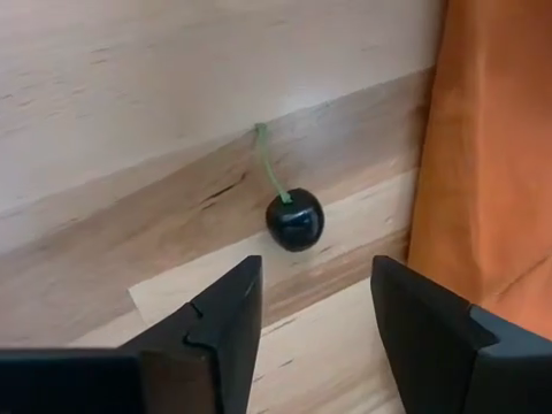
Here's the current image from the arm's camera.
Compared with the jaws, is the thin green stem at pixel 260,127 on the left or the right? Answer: Left.
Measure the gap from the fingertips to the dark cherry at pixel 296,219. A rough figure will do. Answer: 43 millimeters.
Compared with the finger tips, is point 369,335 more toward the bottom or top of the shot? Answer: Bottom.
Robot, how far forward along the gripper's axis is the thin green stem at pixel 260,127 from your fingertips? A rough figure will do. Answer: 62 millimeters.
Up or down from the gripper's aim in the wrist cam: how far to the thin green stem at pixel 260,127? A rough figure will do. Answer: 35 millimeters up.
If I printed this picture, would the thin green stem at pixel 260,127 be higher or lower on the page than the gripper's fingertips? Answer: Higher.
